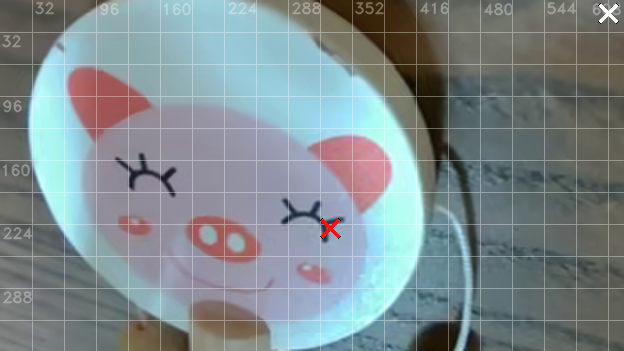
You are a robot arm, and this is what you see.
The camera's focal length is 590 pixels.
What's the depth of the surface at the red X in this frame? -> 73 mm
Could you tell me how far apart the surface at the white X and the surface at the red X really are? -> 40 mm
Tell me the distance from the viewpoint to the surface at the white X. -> 60 mm
